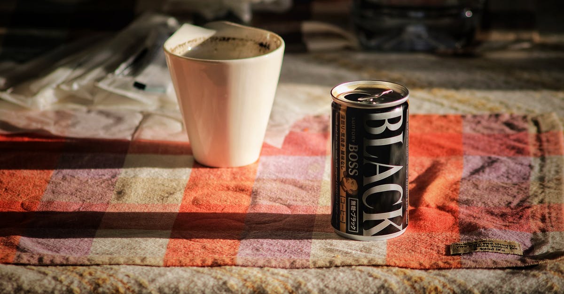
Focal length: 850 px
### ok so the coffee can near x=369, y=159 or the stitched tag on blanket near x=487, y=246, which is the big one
The coffee can

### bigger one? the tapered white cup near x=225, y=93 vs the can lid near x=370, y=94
The tapered white cup

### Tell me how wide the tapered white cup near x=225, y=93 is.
7.8 cm

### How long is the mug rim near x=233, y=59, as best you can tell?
9.2 cm

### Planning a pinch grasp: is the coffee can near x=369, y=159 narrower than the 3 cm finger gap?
No

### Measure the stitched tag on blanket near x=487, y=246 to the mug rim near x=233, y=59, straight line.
23.2 cm

